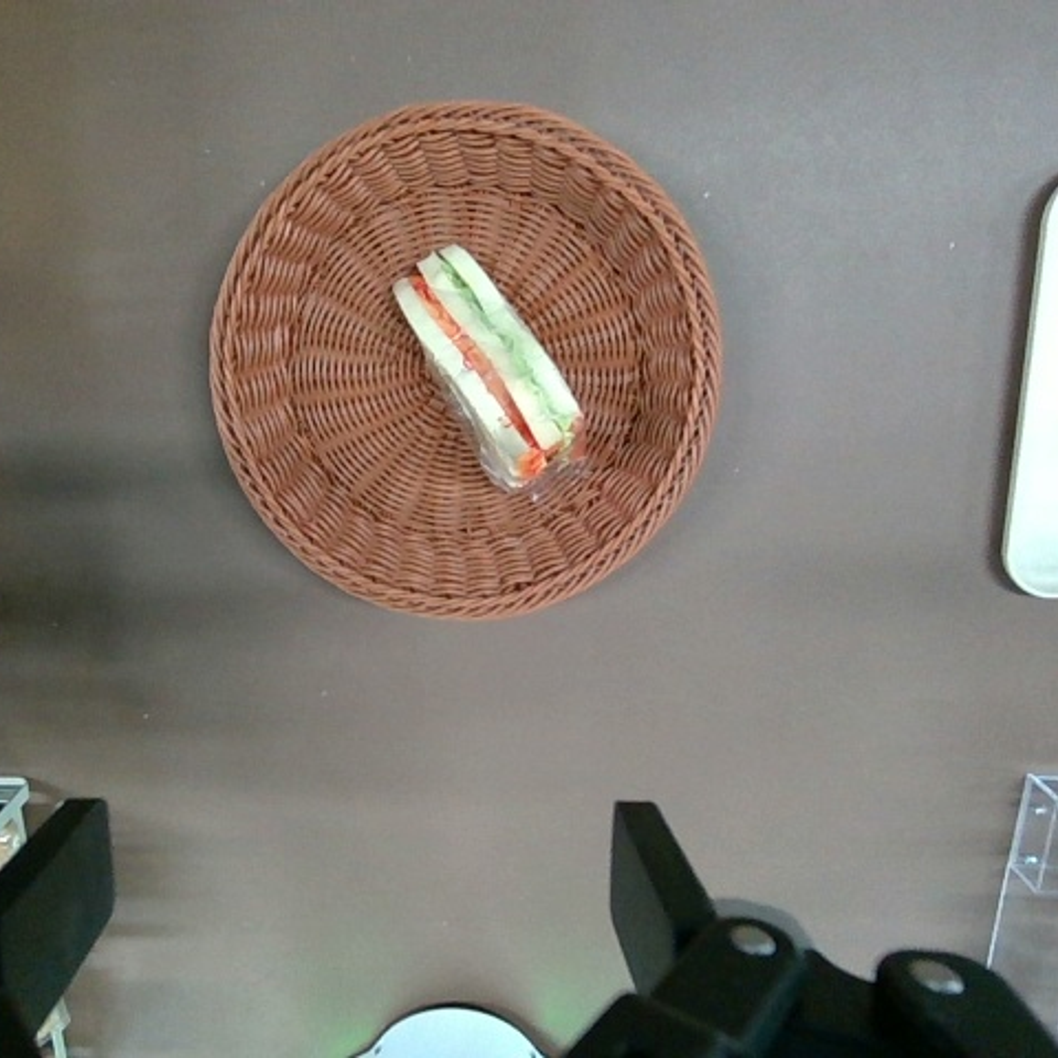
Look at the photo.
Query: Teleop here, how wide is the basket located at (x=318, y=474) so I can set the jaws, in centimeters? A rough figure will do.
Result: I'd put it at 29cm.
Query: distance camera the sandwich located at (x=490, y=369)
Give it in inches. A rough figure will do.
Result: The sandwich located at (x=490, y=369) sits about 18in away.
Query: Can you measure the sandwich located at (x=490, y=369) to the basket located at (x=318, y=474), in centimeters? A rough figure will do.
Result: roughly 15cm
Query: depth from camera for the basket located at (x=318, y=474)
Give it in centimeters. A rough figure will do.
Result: Close to 55cm.
